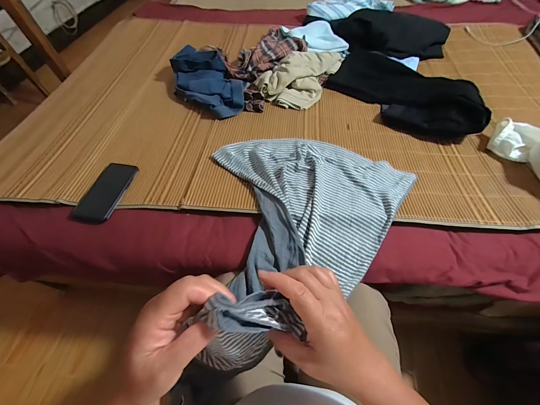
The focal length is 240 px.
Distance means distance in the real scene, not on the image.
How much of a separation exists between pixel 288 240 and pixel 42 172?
2.018ft

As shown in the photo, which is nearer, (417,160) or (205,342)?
(205,342)

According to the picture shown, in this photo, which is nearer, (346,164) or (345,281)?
(345,281)

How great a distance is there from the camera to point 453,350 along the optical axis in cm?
69.6

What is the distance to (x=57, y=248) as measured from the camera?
504 millimetres

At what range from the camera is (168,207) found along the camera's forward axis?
52.5 cm

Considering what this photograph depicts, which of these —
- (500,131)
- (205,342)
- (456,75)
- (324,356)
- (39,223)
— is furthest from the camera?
(456,75)

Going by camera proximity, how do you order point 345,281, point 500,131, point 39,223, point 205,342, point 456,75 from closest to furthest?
1. point 205,342
2. point 345,281
3. point 39,223
4. point 500,131
5. point 456,75

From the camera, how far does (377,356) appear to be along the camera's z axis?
25.6 cm

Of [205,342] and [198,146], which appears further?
[198,146]

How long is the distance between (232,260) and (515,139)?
0.73 m

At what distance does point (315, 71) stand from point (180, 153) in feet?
1.67

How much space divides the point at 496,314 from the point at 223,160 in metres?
0.72

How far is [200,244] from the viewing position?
492 millimetres

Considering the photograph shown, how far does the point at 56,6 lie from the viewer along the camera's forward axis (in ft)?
5.21

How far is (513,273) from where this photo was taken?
449 millimetres

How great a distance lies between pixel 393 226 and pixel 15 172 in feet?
2.91

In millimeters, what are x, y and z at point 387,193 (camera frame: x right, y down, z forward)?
(258, -20, 527)

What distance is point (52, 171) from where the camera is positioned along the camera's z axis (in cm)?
58.4

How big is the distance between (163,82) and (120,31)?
420 mm

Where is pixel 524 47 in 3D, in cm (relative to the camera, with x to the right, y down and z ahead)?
(94.9, -57.9, 89.7)

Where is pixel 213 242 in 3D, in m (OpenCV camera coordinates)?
(-0.117, 0.083, 0.493)

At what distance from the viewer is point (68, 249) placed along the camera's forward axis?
1.649 feet
